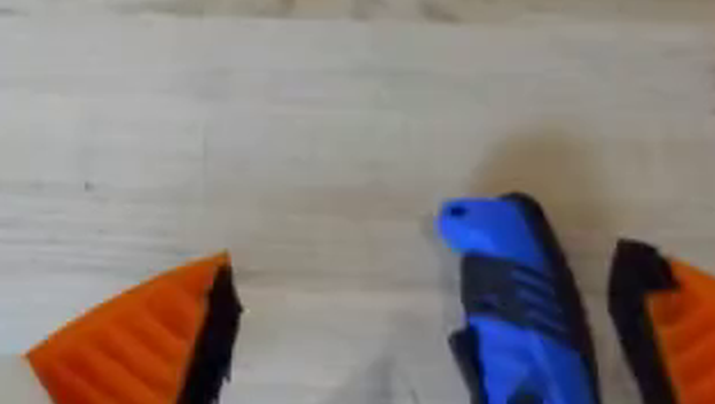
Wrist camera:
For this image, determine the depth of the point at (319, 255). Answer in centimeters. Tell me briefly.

37.7 cm from the camera.

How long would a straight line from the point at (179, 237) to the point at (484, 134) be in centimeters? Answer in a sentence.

They're about 14.8 cm apart.

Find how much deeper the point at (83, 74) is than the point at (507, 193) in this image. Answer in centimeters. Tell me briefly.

Around 7.8 cm, I think.

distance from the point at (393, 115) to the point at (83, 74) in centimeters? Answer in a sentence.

They're about 15.4 cm apart.

